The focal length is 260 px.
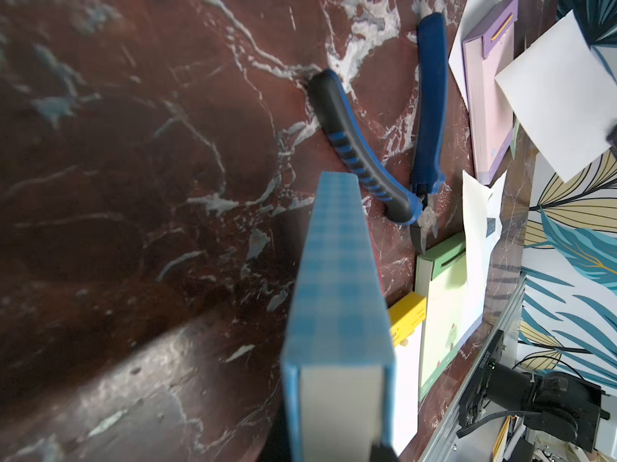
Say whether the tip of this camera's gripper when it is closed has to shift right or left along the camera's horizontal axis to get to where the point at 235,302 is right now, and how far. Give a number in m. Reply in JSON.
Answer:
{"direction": "left", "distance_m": 0.039}

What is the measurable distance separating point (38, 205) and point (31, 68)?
0.110 ft

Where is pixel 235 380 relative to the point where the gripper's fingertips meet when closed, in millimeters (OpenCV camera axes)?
(-41, 17, 32)

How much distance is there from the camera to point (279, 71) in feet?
0.38

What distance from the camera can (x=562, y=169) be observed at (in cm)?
24.9

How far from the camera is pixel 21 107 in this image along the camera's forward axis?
72mm

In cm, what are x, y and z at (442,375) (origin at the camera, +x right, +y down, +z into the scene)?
(17.7, 17.8, 32.9)

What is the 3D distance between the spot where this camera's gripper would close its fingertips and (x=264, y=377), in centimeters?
5.6

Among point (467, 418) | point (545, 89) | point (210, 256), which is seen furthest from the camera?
point (467, 418)

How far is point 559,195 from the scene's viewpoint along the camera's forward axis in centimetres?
53.2

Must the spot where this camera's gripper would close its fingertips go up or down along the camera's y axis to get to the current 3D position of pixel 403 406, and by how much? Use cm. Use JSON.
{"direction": "down", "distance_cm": 9.9}

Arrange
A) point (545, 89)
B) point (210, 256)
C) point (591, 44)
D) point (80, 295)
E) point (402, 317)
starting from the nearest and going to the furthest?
point (80, 295) < point (210, 256) < point (402, 317) < point (545, 89) < point (591, 44)

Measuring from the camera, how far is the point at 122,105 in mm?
84

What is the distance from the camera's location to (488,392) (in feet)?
1.42

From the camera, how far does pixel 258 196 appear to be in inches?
4.68

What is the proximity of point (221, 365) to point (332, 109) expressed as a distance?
0.400 ft

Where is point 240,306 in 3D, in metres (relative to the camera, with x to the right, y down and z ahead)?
(-0.031, 0.033, 0.122)

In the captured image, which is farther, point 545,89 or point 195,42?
point 545,89

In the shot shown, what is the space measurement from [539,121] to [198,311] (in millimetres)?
339

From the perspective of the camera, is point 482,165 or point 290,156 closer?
point 290,156

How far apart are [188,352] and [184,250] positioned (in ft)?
0.13

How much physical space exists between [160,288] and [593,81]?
387mm

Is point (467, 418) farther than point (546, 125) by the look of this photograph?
Yes

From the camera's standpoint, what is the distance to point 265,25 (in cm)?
10.8

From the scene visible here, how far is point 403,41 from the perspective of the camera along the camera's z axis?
16.6 cm

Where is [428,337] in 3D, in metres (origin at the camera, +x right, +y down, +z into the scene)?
(0.114, 0.095, 0.238)

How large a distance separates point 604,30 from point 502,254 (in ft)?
1.34
